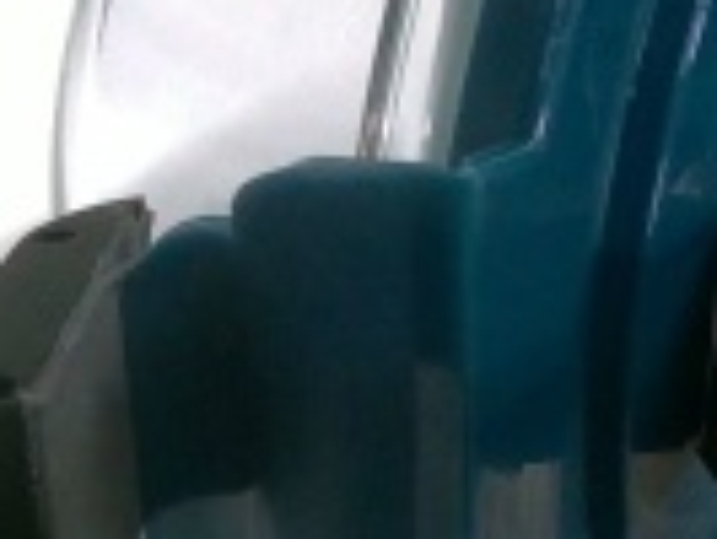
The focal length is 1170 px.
Relative to the spot at <714, 261>, the spot at <13, 45> is further back by 8.6 cm.
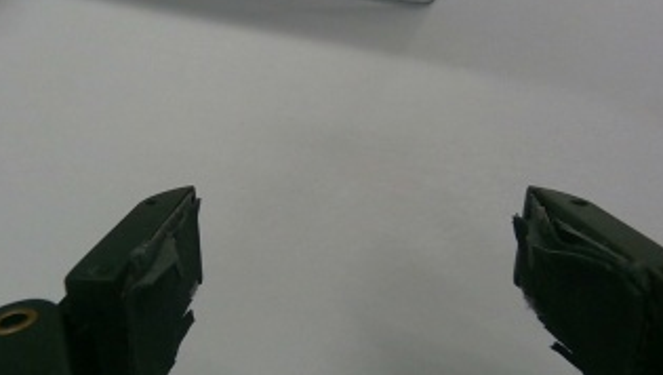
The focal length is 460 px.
Relative to the spot at <5, 218>, the spot at <106, 22> is further back by 7.3 cm.
